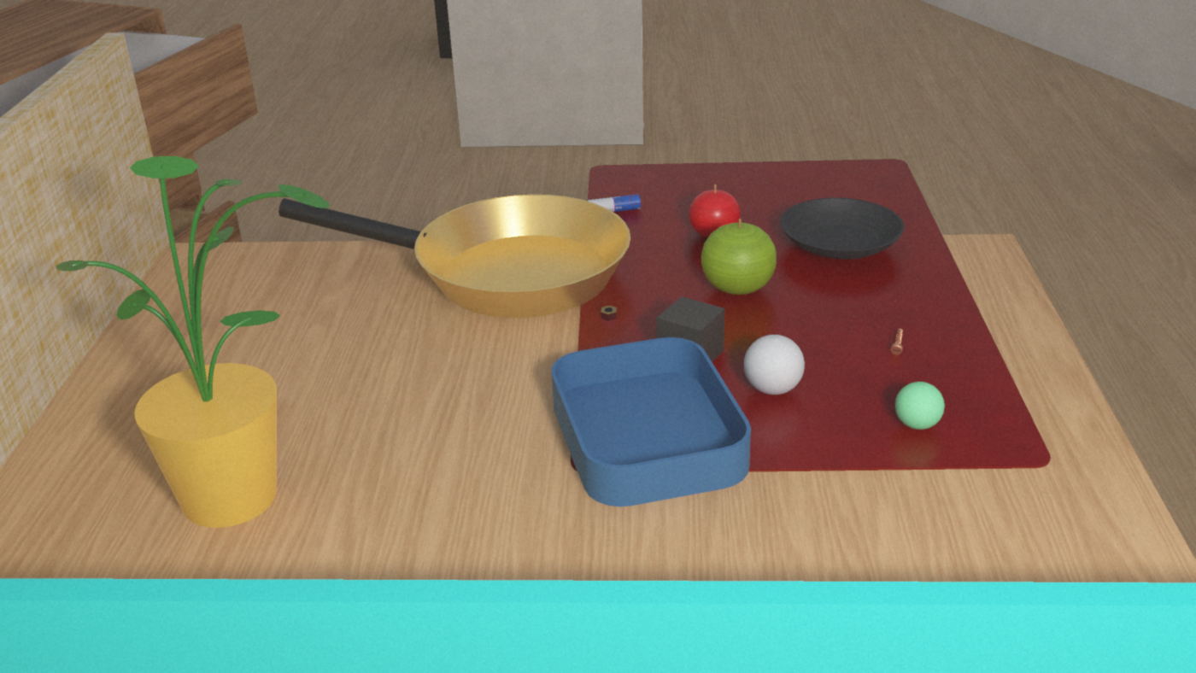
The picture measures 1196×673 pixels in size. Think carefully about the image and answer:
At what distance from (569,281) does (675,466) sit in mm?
393

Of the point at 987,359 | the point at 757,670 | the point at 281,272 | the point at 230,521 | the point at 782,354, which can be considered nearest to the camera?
the point at 757,670

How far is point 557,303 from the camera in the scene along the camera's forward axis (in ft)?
4.231

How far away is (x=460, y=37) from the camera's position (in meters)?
3.264

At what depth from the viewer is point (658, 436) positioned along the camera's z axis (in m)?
1.103

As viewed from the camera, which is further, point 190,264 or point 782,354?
point 782,354

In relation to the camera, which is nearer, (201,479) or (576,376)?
(201,479)

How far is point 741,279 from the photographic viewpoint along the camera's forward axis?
4.224ft

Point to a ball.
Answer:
[774,365]

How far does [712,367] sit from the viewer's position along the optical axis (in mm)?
1128

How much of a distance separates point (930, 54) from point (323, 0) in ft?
7.634

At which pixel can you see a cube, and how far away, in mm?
(694, 324), 1180 mm

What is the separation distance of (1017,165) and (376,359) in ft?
7.936

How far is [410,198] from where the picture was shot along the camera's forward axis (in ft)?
10.333

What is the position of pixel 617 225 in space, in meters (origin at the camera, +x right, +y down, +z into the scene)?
(0.022, -0.127, 1.395)

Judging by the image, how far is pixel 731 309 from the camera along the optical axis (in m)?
1.300

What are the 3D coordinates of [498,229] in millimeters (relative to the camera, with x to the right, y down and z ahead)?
(-119, -128, 1453)

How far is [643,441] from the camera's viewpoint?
3.600 ft

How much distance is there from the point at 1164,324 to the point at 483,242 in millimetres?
1674
